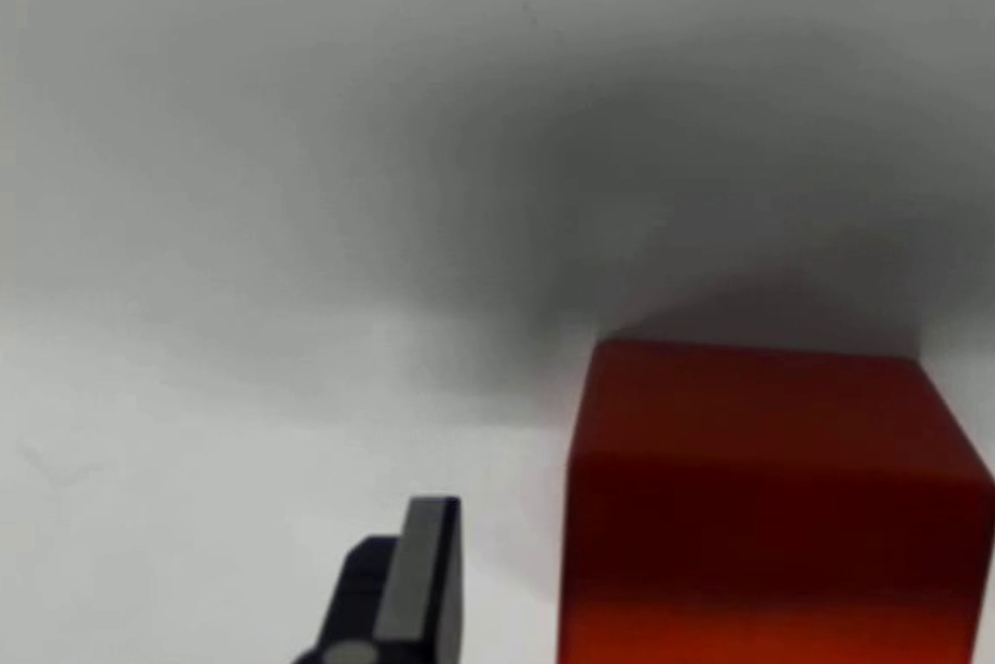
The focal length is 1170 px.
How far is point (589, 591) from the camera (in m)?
0.140
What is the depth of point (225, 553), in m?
0.201
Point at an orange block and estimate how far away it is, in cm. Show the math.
Position in the image: (776, 587)
Opposite edges: (561, 571), (982, 601)
Size in pixels = sqrt((982 - 561)^2 + (601 - 571)^2) = 422 px
Actual size: about 4.9 cm
Distance from the camera = focal length * actual size / size in pixels = 1170 * 4.9 / 422 = 13.6 cm
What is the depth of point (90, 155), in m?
0.180
